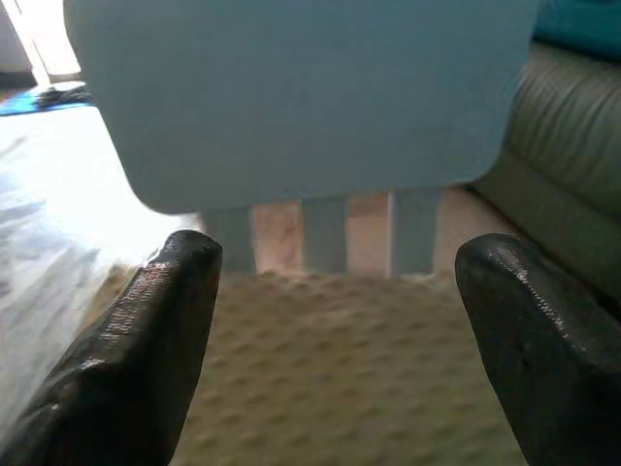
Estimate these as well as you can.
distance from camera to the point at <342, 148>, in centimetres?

30.4 centimeters

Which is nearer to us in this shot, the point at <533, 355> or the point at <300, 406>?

the point at <533, 355>

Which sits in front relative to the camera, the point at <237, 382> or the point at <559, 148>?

the point at <237, 382>

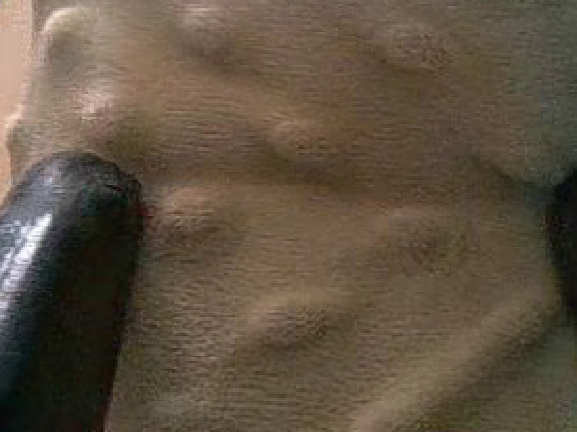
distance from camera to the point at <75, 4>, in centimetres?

11.1 centimeters

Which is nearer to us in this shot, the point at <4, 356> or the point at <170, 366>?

the point at <4, 356>

